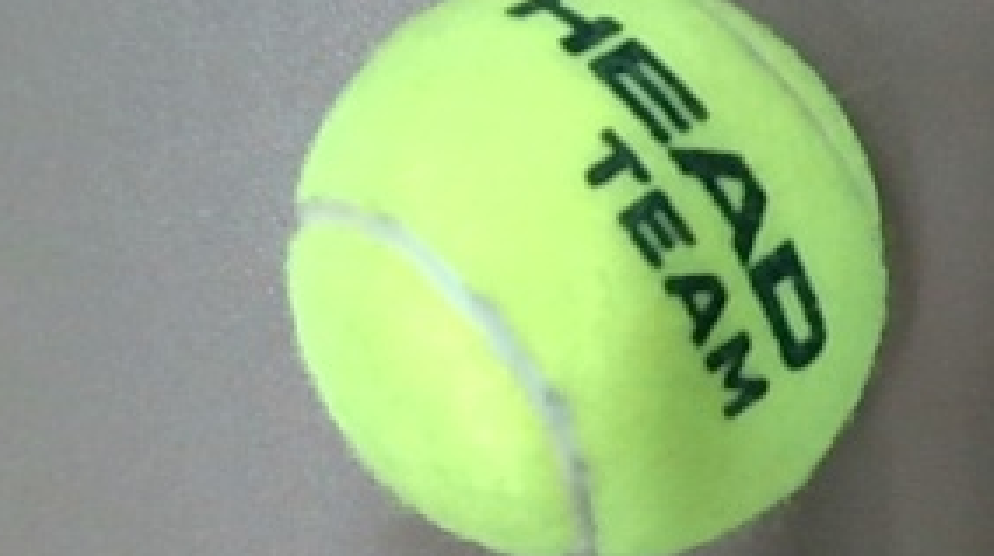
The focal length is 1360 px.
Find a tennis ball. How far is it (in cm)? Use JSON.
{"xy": [589, 284], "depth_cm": 11.1}
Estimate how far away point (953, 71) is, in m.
0.17
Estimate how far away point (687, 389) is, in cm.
11.6
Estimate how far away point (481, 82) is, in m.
0.12
